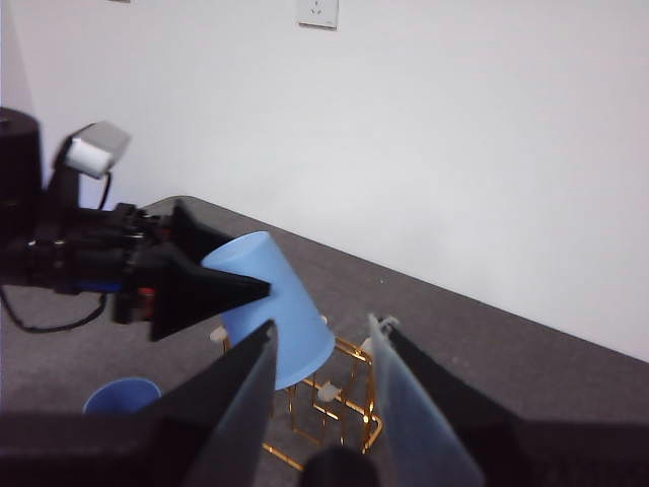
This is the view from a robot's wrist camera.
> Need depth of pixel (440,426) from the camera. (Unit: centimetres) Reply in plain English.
In this image, the depth of pixel (440,426) is roughly 8.2 cm.
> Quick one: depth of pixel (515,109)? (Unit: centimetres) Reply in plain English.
Along the camera's viewing axis, pixel (515,109) is 72.9 cm out.
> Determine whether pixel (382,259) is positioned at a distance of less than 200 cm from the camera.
yep
